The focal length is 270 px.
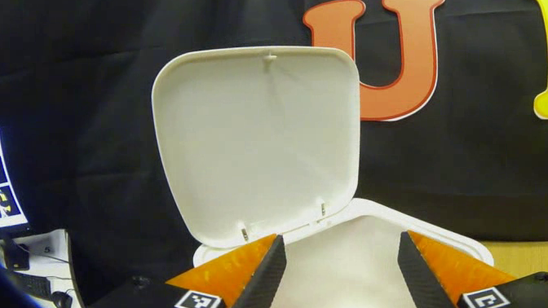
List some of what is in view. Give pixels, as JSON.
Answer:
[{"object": "bin", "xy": [448, 239]}]

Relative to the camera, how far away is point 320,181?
247 mm

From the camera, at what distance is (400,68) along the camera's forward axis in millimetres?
406

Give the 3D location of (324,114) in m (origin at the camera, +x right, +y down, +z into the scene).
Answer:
(0.045, -0.040, 0.227)

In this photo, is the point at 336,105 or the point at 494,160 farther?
the point at 494,160

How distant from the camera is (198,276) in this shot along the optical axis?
0.104m

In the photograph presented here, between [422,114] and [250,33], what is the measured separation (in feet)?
1.593

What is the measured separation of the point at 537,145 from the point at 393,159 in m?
0.280

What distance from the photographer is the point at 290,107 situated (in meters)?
0.210

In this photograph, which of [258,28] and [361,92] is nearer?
[361,92]

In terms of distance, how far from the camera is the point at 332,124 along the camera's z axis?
233mm

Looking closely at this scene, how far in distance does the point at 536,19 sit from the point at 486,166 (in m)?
0.313

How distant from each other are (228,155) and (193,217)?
6.5cm

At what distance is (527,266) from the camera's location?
0.287 meters

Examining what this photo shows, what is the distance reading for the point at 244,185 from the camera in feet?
0.700

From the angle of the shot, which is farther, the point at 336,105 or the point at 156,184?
the point at 156,184

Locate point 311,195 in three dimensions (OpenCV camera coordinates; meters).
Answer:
(0.034, 0.045, 0.246)

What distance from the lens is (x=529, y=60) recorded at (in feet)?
0.763
